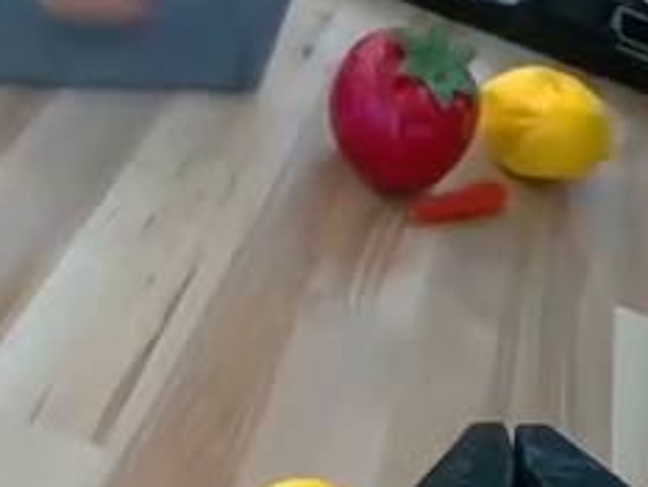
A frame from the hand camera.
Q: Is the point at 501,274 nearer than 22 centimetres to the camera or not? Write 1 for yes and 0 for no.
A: 0
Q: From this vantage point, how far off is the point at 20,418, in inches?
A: The camera is 11.7 inches from the point at 20,418.
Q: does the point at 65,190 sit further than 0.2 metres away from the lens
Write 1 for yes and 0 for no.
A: 1
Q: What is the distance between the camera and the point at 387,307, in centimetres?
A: Somewhere near 36.7 centimetres.
